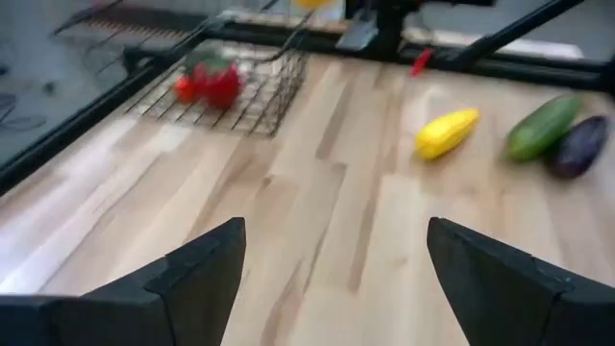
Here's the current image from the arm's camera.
| fingertips to the green cucumber at (534, 134) | 37 centimetres |
